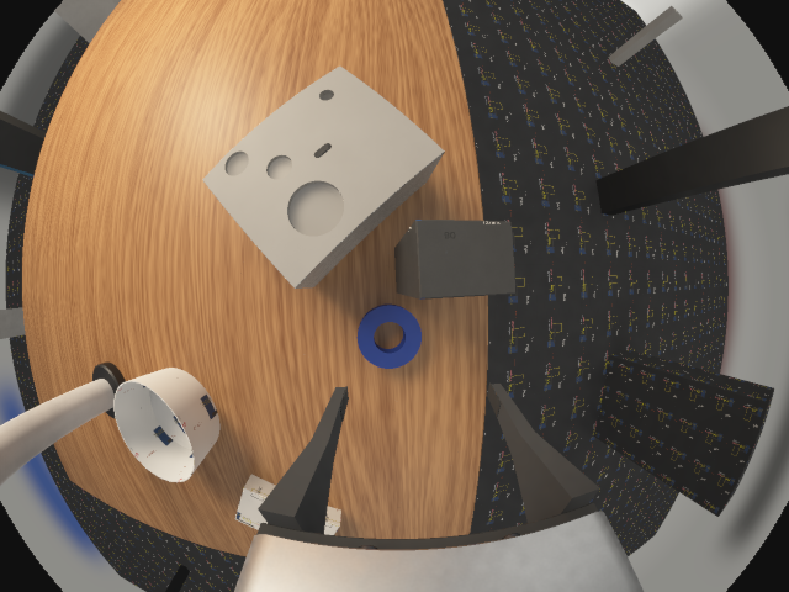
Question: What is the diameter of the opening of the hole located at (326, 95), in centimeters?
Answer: 1.4 centimetres

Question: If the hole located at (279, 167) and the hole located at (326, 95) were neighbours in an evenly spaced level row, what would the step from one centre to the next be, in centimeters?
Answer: 8.3 centimetres

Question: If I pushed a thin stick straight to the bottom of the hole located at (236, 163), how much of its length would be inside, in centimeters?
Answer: 0.4 centimetres

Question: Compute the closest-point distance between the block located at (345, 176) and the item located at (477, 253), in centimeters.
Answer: 3.0 centimetres

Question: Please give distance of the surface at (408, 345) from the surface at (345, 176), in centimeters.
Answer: 17.0 centimetres

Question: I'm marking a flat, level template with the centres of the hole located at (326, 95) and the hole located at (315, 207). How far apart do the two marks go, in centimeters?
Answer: 11.3 centimetres

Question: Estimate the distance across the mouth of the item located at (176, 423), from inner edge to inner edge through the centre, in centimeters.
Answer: 12.9 centimetres

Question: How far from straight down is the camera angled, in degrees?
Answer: 6°

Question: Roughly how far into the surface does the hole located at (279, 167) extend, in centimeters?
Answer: 0.5 centimetres

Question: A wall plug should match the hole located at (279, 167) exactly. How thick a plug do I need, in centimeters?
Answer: 2.3 centimetres

